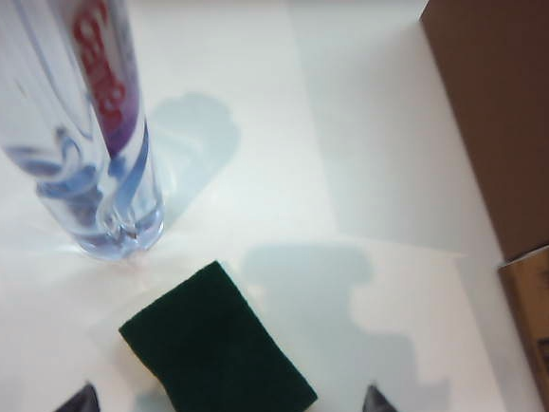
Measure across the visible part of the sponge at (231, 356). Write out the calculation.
Physical size: about 6.5 cm
Endpoints: (171, 402), (266, 331)
Apparent size = sqrt((266 - 171)^2 + (402 - 331)^2) = 119 px
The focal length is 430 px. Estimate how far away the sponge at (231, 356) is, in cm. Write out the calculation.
Distance from the camera = focal length * physical size / apparent size = 430 * 6.5 / 119 = 23.5 cm
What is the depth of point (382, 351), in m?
0.290
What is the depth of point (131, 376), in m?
0.262
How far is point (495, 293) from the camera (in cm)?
31.7
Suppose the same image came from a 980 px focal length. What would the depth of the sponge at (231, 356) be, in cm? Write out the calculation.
Distance from the camera = focal length * physical size / apparent size = 980 * 6.5 / 119 = 53.5 cm
